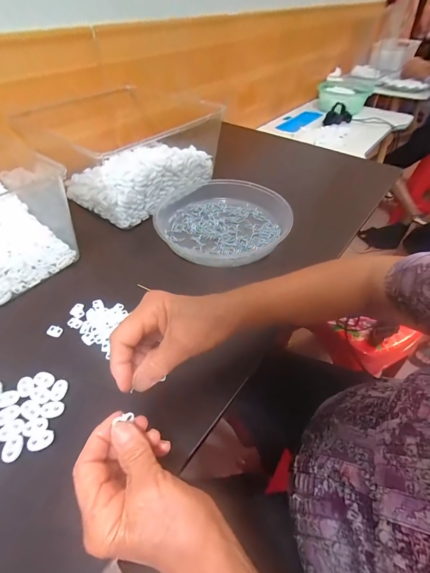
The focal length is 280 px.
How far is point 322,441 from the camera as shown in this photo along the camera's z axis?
13.63 inches

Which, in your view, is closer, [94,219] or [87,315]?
[87,315]

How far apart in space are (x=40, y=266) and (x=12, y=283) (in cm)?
4.6

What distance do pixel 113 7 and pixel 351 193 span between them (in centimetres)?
101.4

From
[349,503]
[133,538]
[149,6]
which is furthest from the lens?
[149,6]

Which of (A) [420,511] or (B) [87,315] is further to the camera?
(B) [87,315]

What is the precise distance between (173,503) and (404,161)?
7.766 feet

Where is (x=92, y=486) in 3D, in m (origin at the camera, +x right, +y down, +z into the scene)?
(-0.083, 0.135, 0.190)

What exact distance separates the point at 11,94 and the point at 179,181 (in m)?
0.366

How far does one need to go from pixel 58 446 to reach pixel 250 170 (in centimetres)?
94.6

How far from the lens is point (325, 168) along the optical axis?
87.4 cm

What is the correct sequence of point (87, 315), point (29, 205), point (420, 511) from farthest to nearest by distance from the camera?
1. point (29, 205)
2. point (87, 315)
3. point (420, 511)

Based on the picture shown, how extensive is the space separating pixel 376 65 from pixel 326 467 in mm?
2360

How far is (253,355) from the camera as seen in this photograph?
537 millimetres

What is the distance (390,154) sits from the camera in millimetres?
1775

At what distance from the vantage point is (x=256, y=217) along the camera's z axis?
0.536 metres

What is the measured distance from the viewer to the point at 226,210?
55.1 cm

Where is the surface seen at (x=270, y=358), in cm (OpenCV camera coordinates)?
(10.7, 13.9, 54.2)

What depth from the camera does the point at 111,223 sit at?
1.744 feet

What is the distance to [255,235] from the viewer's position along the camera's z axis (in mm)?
497

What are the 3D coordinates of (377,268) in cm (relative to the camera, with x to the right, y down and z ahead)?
(18.5, -2.0, 31.9)

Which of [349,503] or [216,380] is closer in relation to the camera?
[349,503]

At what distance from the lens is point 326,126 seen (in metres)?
1.178
